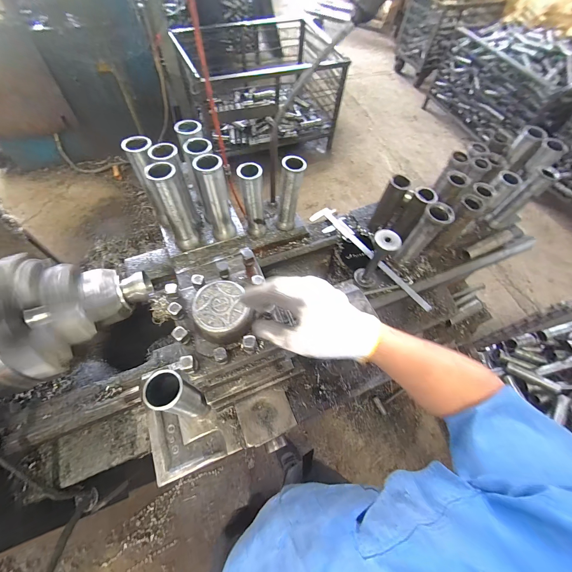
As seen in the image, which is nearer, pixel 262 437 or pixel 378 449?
pixel 262 437

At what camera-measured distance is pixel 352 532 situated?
9.88 inches

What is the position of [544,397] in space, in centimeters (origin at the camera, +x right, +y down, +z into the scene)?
(110.3, 47.5, 115.5)

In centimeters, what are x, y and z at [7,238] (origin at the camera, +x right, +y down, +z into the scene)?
(-74.8, -12.9, 72.8)

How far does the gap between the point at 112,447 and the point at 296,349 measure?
53.2cm

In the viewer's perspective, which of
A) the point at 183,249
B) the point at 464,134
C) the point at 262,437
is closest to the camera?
the point at 262,437

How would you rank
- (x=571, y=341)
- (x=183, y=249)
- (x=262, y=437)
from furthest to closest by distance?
(x=571, y=341) → (x=183, y=249) → (x=262, y=437)

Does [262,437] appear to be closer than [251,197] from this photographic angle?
Yes

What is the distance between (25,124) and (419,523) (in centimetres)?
264.9

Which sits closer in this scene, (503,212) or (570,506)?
(570,506)

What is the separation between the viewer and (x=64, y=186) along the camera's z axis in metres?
1.866

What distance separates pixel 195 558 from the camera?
1.063 metres

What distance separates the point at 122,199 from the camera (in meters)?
1.827

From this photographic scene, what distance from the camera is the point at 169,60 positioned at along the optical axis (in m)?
1.645

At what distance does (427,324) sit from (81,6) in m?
2.335

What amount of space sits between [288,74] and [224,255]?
221.3cm

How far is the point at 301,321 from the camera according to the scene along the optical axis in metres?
0.297

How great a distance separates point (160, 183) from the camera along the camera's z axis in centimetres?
49.1

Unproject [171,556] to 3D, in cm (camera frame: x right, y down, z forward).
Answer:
(-44.9, 105.8, 105.7)

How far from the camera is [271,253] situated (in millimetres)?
743

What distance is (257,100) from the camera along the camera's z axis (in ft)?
6.921

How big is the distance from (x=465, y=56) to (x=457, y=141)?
21.79 inches

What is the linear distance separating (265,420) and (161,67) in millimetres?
2132
